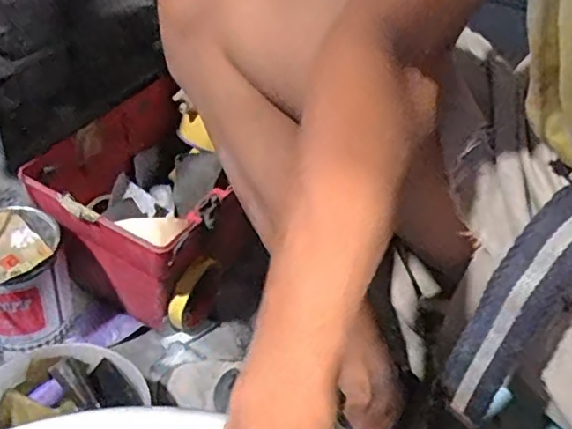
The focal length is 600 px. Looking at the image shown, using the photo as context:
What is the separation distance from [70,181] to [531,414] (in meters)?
0.523

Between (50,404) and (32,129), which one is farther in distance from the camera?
(32,129)

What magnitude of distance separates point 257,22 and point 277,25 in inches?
0.54

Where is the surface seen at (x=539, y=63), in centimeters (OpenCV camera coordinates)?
(12.3, -7.3, 31.0)

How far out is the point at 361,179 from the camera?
331 millimetres

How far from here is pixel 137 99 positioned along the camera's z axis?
0.729 metres

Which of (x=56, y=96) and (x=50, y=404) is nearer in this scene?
(x=50, y=404)

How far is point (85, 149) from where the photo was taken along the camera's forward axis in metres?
0.677

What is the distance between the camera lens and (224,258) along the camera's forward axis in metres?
0.710

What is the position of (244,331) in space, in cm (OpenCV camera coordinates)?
(-5.2, 14.1, 70.7)

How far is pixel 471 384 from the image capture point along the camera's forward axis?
1.396 ft

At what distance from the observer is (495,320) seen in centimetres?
38.7

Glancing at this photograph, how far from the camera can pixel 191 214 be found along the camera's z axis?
1.960ft

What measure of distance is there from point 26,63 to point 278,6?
0.305m

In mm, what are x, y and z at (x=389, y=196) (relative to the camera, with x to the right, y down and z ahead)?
(55, -9, 335)

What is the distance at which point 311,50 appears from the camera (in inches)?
16.91

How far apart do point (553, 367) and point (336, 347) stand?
0.576 ft

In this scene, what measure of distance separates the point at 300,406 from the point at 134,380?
0.293 meters

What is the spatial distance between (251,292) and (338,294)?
46.5 cm

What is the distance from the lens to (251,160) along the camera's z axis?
45.8 cm
